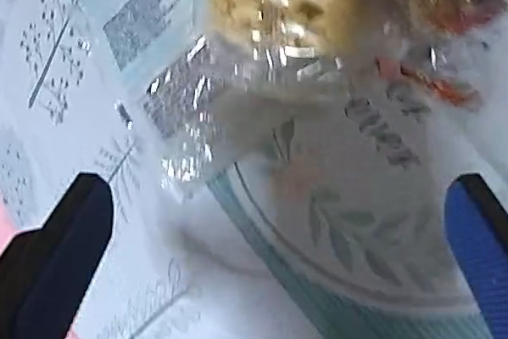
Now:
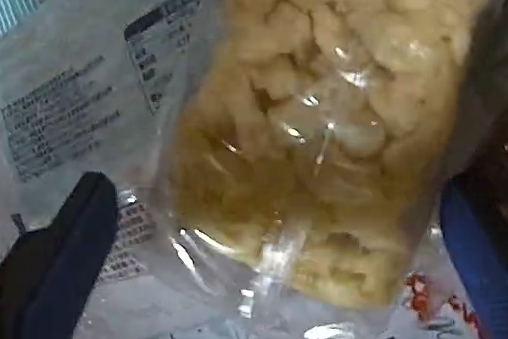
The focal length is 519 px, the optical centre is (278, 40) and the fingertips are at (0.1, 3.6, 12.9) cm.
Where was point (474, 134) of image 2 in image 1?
out of view
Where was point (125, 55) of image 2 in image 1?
out of view
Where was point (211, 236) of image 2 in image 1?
[233, 32]
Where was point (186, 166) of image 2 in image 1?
out of view
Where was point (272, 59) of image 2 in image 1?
out of view
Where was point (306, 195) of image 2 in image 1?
out of view
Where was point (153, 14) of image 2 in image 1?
out of view
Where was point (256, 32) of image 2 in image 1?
out of view
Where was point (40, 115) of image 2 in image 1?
[130, 19]
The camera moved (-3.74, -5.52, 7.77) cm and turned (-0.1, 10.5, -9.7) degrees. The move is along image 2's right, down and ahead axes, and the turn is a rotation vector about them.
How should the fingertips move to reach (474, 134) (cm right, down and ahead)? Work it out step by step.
In image 1: out of view, so can't triangulate
Estimated depth ≈ 11.6 cm
Right of the camera ≈ 4.7 cm
Down from the camera ≈ 2.2 cm
Offset = (right, down, depth) − fingertips = (4.7, 2.2, 11.6) − (0.1, 3.6, 12.9) = (4.6, -1.4, -1.3) cm
Would the fingertips close on that exact spot? maybe
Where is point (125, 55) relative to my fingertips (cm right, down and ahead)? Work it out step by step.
In image 1: out of view, so can't triangulate
Estimated depth ≈ 15.6 cm
Right of the camera = (x − centre x) × depth ÷ focal length = (125 − 278) × 15.6 ÷ 519 = -4.6 cm
Down from the camera = (y − centre y) × depth ÷ focal length = (55 − 40) × 15.6 ÷ 519 = 0.5 cm
Offset = (right, down, depth) − fingertips = (-4.6, 0.5, 15.6) − (0.1, 3.6, 12.9) = (-4.7, -3.1, 2.7) cm
Would the fingertips close on that exact spot? no
